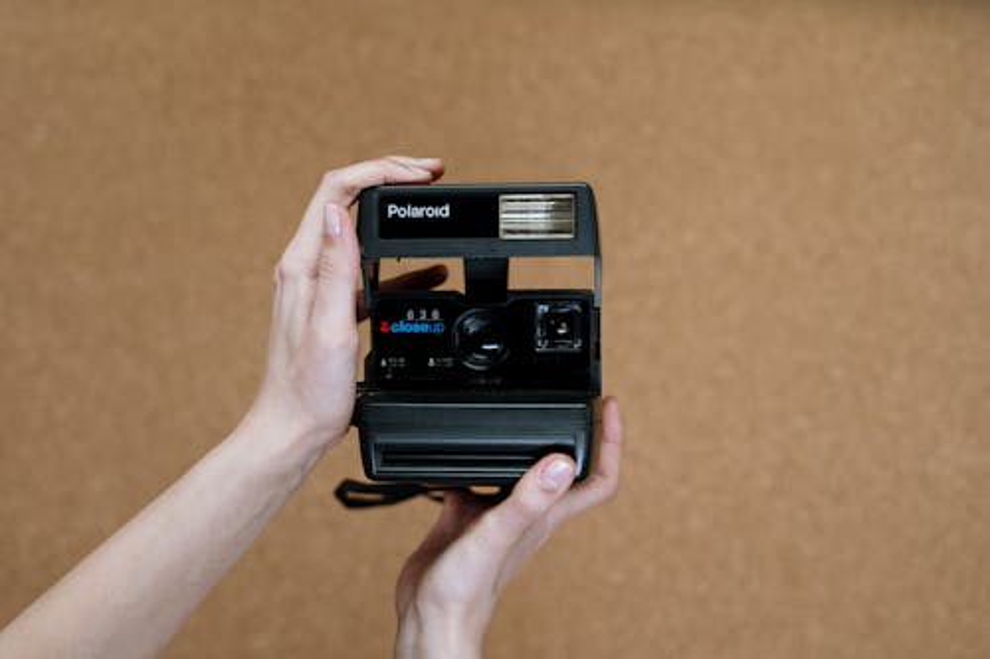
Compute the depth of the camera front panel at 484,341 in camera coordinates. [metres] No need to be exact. 0.74m
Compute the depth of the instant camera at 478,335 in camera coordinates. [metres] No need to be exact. 0.74m
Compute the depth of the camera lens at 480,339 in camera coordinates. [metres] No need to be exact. 0.74m
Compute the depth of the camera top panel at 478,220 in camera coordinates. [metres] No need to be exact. 0.72m
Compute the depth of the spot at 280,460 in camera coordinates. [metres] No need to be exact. 0.69m
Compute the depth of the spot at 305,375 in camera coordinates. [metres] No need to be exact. 0.69m
